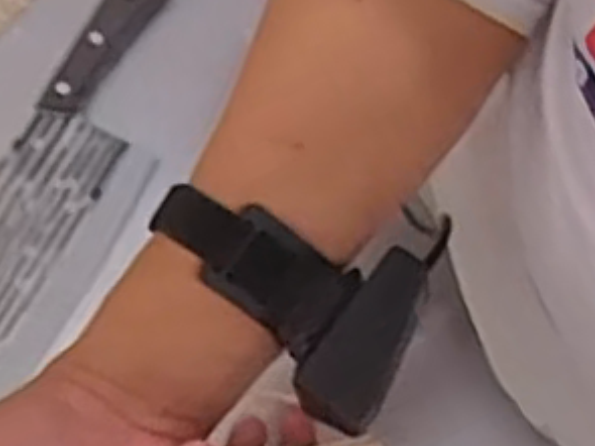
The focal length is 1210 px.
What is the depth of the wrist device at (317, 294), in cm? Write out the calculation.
Opposite edges: (148, 225), (417, 327)
Actual span: about 11.2 cm
Span in pixels = sqrt((417 - 148)^2 + (327 - 225)^2) = 288 px
Depth = focal length * actual span / span in pixels = 1210 * 11.2 / 288 = 47.1 cm
